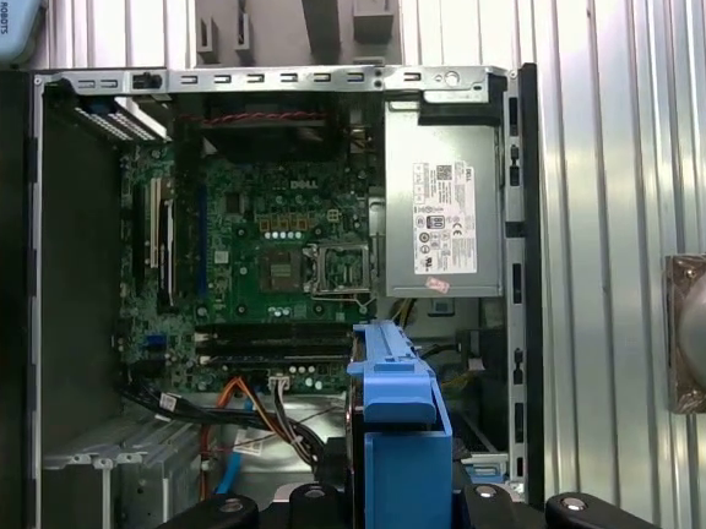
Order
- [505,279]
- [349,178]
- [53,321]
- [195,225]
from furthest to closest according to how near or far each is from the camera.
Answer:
[349,178] > [195,225] > [53,321] > [505,279]

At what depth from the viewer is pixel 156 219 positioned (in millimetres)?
465

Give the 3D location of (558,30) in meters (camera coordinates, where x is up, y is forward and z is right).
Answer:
(0.244, 0.502, 0.213)

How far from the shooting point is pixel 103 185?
44.2 cm

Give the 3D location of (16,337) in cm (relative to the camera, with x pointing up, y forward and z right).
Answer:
(-4.8, 31.8, -22.0)

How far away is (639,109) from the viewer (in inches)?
19.57

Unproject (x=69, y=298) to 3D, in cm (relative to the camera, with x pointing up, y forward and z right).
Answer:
(-2.6, 36.9, -21.6)

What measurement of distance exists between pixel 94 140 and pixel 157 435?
25.7 centimetres

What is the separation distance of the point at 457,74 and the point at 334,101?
0.085 metres

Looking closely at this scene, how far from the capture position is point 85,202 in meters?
0.400

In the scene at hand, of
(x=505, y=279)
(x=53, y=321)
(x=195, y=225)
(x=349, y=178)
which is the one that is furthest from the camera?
(x=349, y=178)

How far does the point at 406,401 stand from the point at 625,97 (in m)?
0.510

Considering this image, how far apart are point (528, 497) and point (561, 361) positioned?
0.206m

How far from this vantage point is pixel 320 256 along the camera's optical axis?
1.529 feet

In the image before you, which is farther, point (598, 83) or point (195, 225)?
point (598, 83)

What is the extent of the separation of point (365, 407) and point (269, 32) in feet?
1.556

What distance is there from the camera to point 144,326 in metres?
0.471

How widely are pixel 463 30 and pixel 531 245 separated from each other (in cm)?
29.7

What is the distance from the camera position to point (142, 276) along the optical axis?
47.2cm

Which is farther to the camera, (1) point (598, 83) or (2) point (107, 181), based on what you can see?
(1) point (598, 83)

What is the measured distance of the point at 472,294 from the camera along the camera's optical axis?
1.081 ft

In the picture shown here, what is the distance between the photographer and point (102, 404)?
1.405ft

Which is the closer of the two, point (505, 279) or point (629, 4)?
point (505, 279)
